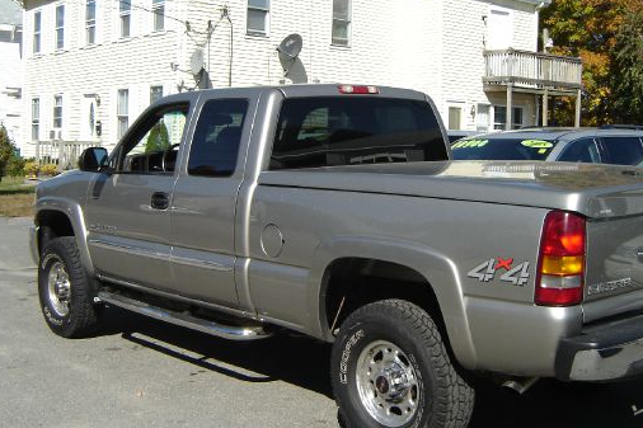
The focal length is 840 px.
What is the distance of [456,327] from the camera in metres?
3.99

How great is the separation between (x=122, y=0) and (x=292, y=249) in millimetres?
20594

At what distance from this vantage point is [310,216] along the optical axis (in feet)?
15.4

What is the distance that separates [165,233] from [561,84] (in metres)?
23.5

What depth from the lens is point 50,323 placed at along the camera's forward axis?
7.22 metres

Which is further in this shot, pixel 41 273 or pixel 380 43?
pixel 380 43

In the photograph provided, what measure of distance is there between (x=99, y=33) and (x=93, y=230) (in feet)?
64.9

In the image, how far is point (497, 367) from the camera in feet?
12.9

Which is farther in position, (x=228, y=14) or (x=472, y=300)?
(x=228, y=14)

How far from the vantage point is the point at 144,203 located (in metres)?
5.98

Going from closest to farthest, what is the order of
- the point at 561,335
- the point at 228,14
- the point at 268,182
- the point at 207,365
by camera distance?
the point at 561,335 → the point at 268,182 → the point at 207,365 → the point at 228,14

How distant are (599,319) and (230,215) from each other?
233 cm

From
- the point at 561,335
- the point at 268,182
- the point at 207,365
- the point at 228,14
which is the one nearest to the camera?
the point at 561,335

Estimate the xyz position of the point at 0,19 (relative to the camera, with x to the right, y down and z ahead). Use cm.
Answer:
(-1351, -820, 3562)

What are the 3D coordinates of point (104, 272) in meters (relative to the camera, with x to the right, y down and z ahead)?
(-1.68, 0.45, 6.58)

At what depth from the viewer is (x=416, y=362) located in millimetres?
4214

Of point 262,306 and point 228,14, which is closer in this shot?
point 262,306

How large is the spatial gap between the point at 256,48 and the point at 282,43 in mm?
908

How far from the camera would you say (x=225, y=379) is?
596 centimetres

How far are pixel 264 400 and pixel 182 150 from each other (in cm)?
178

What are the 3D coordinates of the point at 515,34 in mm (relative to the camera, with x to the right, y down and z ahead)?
(6469, -5982, 27633)

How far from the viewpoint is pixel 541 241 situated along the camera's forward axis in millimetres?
3680

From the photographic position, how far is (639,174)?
4.57 meters
